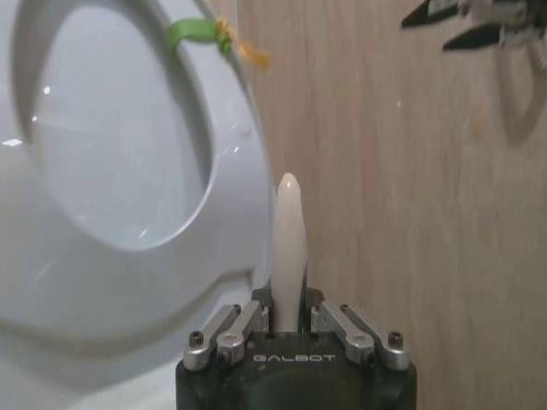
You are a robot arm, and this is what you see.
<question>Work out how far the toilet brush seen at 288,247 is from the camera's viewpoint. (Unit: inches)</question>
<answer>7.1 inches</answer>
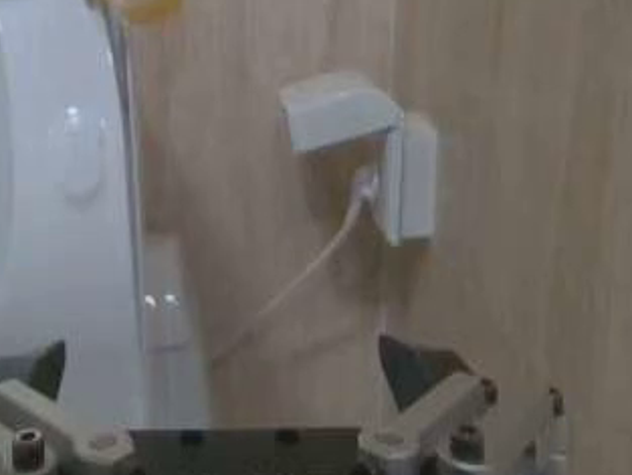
<question>Work out how far the spot at 59,13 is from the camera's viewpoint. (Unit: inches)</question>
<answer>17.2 inches</answer>
